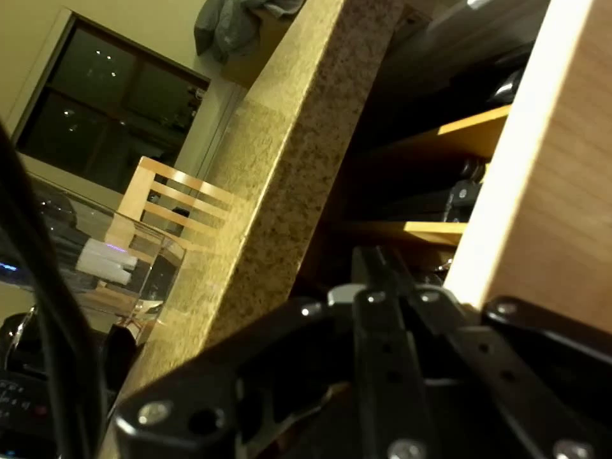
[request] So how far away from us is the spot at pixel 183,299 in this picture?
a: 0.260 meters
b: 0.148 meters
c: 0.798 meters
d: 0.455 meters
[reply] d
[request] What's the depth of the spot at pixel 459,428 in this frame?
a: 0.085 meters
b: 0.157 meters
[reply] a
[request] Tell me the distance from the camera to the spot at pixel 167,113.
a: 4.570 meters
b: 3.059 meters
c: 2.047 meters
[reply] a
